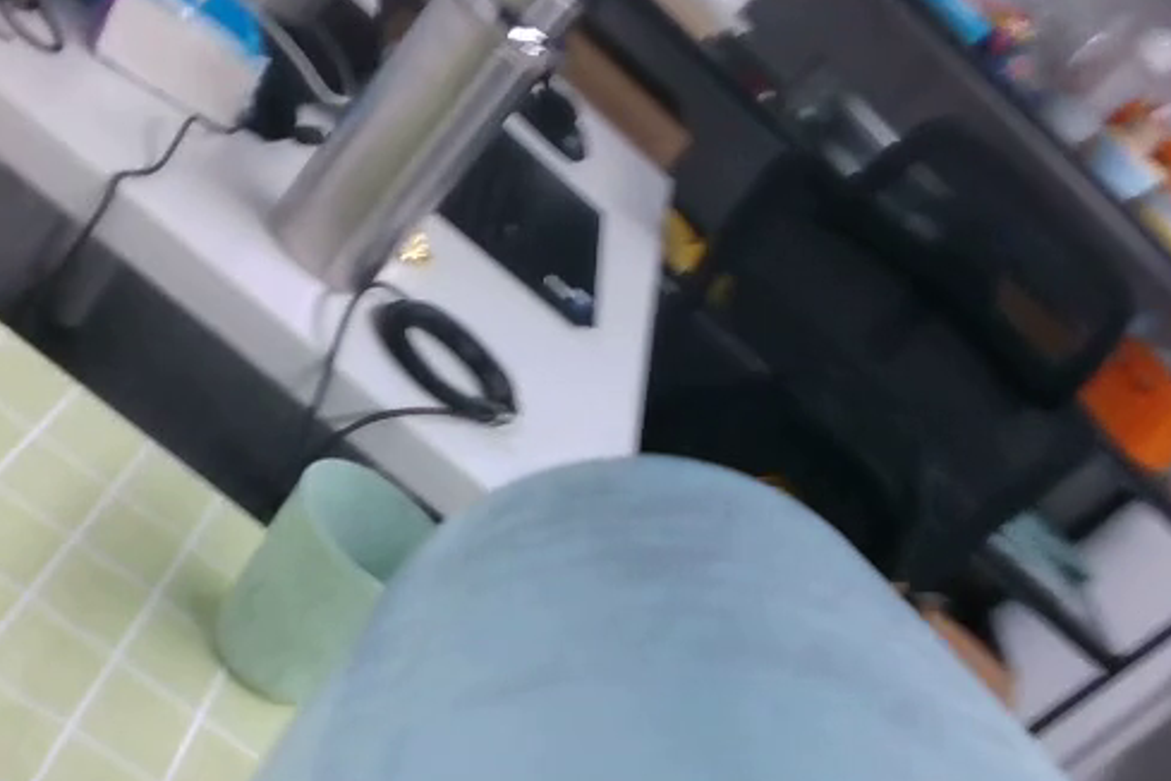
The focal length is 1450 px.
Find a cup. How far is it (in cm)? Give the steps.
Location: (348, 530)
Endpoints: (244, 684), (383, 480)
Apparent size = √((383 - 244)² + (684 - 480)²) = 247 px
True size ≈ 11.6 cm
Depth = focal length × true size / apparent size = 1450 × 11.6 / 247 = 68.1 cm
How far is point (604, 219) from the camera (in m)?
1.981
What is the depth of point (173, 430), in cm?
280.5
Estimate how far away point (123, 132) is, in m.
1.063
